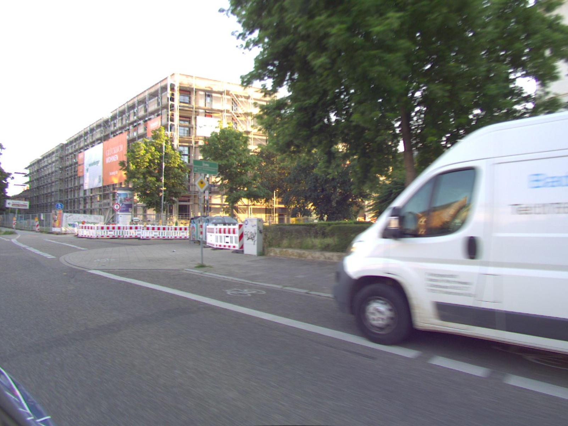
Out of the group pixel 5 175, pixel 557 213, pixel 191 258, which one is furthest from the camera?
pixel 5 175

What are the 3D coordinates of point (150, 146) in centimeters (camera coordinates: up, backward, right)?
(579, -3198, -1191)

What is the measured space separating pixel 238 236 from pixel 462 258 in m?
11.8

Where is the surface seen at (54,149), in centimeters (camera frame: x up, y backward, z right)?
(1331, -7760, -4922)

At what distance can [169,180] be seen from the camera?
32135 mm

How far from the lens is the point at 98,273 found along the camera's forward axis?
965cm

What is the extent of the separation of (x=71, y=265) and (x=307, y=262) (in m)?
7.42

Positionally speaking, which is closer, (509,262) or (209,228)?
(509,262)

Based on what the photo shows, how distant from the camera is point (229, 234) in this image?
15360 millimetres

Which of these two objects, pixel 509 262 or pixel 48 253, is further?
pixel 48 253

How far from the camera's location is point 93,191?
5760 centimetres

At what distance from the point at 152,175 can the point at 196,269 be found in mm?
22876

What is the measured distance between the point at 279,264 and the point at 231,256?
291 centimetres

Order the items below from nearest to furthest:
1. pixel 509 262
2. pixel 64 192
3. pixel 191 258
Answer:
pixel 509 262 < pixel 191 258 < pixel 64 192

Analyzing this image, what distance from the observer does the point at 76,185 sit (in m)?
64.5

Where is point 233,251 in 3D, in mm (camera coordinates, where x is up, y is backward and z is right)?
(-1665, -16042, -2287)

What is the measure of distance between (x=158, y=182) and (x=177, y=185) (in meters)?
1.68

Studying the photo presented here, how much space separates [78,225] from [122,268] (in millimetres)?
27391

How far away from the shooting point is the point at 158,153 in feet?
107

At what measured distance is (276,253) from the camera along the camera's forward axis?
13.6 m

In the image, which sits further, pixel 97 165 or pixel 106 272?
pixel 97 165

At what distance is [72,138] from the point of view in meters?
64.9

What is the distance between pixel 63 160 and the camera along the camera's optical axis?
2620 inches
